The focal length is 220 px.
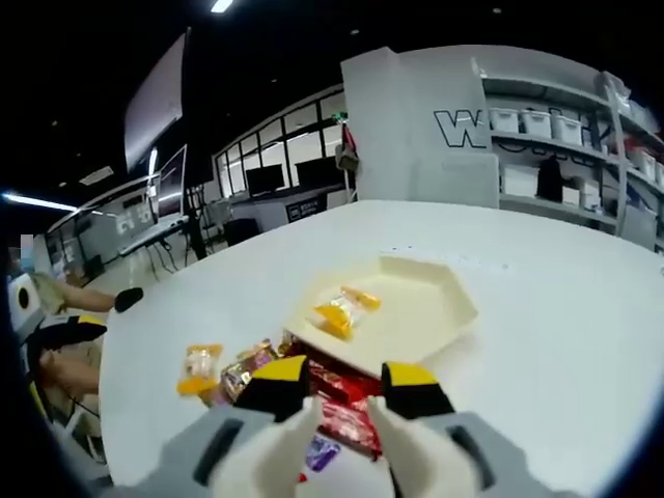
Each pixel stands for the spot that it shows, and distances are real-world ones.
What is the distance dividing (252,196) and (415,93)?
2432 mm

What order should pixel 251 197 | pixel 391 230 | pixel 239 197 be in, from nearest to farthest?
pixel 391 230 < pixel 251 197 < pixel 239 197

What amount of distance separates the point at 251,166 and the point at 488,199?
204.32 inches

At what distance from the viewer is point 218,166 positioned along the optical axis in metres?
4.85

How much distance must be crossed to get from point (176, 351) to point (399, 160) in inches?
102.05

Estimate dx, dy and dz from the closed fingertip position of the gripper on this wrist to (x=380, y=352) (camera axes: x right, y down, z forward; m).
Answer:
(0.024, 0.031, 0.068)

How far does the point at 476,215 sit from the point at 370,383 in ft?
2.38

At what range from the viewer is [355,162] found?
2.44 metres

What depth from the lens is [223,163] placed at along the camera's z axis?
15.946 ft

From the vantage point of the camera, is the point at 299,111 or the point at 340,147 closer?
the point at 340,147

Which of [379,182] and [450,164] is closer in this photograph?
[450,164]

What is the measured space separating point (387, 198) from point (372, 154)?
58.0 cm

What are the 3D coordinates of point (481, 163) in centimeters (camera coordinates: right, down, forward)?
(61.6, -44.4, 75.4)

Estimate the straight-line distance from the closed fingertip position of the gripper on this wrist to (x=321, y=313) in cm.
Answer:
11.8

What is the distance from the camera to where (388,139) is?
2.22 m

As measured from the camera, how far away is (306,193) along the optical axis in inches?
89.02

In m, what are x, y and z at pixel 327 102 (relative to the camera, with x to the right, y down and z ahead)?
(-0.280, -2.777, 3.009)

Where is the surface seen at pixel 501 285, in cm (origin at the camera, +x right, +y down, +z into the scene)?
(24.1, 3.5, 26.9)

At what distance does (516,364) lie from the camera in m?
0.14

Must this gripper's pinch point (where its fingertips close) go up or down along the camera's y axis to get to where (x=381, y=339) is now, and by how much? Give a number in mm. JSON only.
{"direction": "down", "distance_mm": 24}

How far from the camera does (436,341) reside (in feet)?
0.63

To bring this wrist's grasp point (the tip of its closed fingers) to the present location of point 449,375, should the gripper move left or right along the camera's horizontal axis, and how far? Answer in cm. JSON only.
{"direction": "right", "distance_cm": 8.5}

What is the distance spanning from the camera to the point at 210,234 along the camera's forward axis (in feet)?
12.96

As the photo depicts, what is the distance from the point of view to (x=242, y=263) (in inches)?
18.93

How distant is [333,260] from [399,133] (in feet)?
7.74

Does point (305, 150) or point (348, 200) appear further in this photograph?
point (305, 150)

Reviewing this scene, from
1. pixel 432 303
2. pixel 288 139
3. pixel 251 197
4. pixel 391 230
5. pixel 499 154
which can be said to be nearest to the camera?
pixel 432 303
